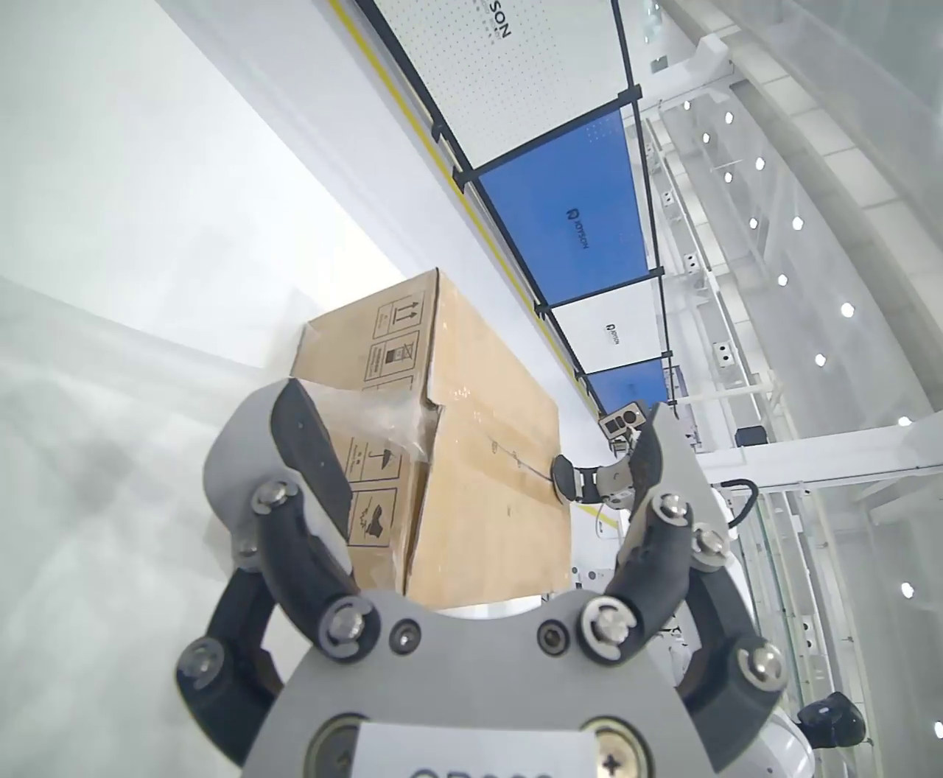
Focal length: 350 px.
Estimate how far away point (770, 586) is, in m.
6.479
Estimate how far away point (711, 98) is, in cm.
563.2
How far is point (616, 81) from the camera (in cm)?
192.4
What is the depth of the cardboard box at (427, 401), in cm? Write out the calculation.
Real span: about 25.8 cm
Edges: (392, 287), (489, 601)
Apparent span = sqrt((489 - 392)^2 + (601 - 287)^2) = 329 px
Depth = focal length * real span / apparent span = 350 * 25.8 / 329 = 27.4 cm
